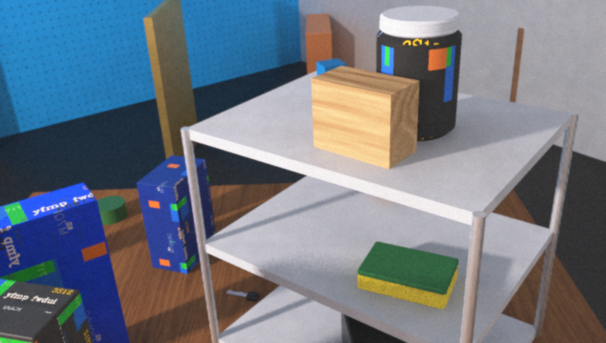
Who's farther from the camera here, the key at (247,296) or the spot at (488,161)?
A. the spot at (488,161)
B. the key at (247,296)
Answer: B
Who's farther from the camera here, the spot at (215,154) or the sponge at (409,274)?
A. the spot at (215,154)
B. the sponge at (409,274)
Answer: A
Who's farther from the camera here, the spot at (38,187) or the block at (365,115)?
A. the spot at (38,187)
B. the block at (365,115)
Answer: A
Who's farther from the camera here, the spot at (592,233) or the cap at (112,209)?
A. the spot at (592,233)
B. the cap at (112,209)
Answer: A
